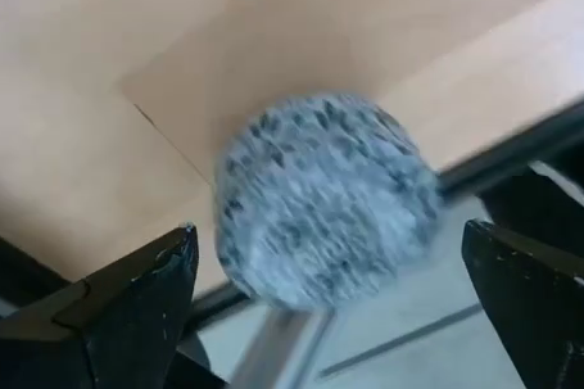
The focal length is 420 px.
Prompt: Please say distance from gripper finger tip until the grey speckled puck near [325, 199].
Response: 0.017 m

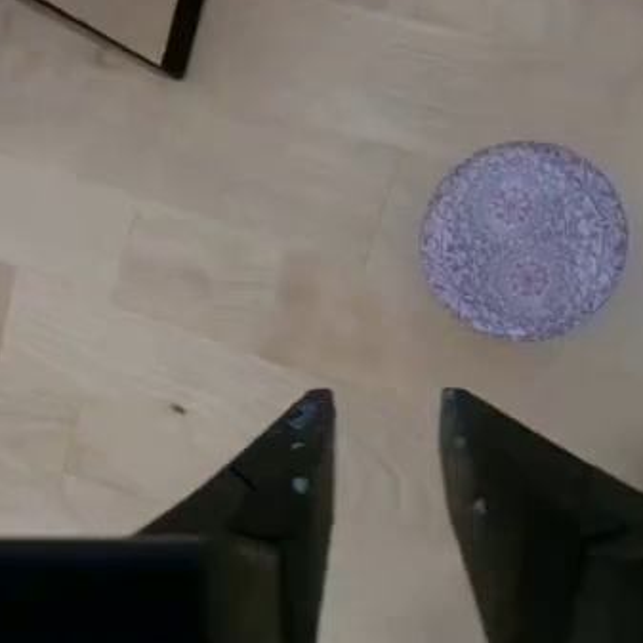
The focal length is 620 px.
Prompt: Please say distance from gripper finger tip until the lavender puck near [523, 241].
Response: 0.099 m

